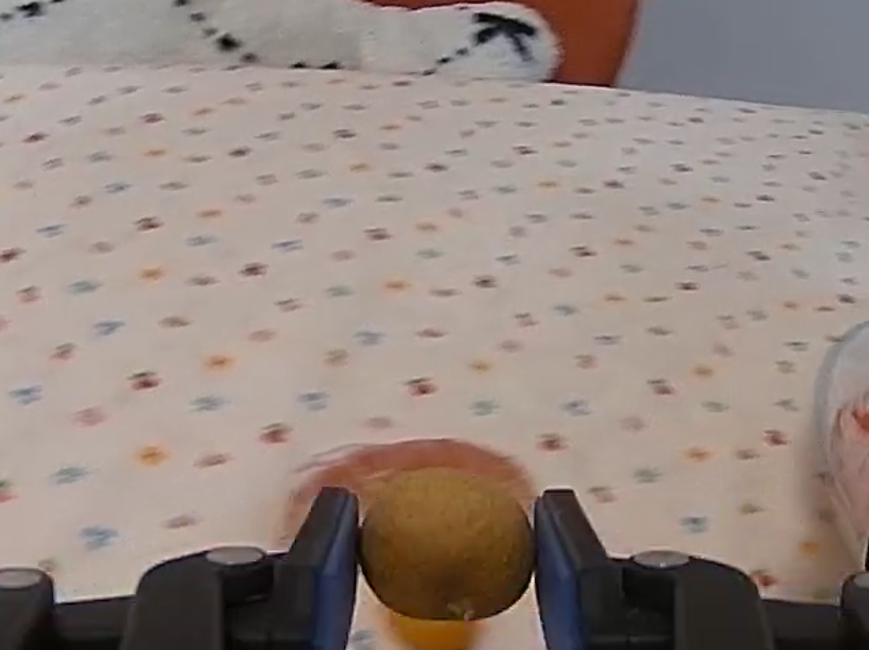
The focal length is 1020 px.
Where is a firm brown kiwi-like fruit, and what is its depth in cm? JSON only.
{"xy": [445, 545], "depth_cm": 14.2}
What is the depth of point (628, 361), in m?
0.366
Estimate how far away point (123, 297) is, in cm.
33.2
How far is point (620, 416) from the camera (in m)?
0.341
